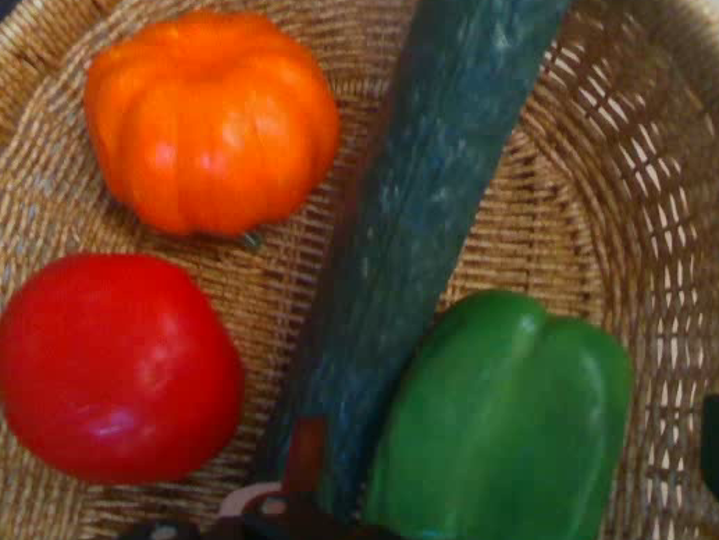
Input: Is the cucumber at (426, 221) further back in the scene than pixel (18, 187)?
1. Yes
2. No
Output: 2
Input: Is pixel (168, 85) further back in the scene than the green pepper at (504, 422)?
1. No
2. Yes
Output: 2
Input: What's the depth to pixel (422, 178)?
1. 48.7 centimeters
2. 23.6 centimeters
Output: 2
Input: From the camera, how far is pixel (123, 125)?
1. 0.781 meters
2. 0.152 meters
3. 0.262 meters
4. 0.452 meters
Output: 3
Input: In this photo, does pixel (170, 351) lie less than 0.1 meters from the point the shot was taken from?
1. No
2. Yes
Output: 1
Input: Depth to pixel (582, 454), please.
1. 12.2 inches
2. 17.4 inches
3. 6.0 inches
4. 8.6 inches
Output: 4
